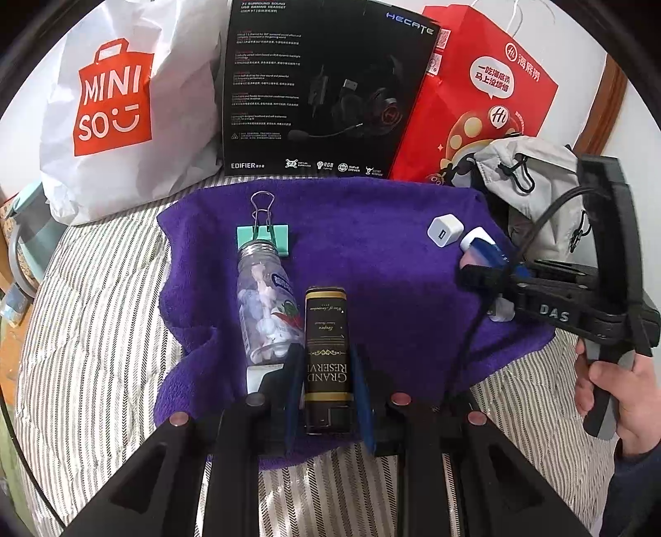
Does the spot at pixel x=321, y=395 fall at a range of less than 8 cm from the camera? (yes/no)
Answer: no
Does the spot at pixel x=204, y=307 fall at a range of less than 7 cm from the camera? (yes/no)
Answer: no
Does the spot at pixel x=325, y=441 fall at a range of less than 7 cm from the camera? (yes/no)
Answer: no
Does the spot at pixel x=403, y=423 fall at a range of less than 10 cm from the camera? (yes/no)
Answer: yes
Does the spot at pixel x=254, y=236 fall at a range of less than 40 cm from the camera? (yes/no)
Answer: yes
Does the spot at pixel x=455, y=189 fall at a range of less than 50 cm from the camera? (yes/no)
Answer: yes
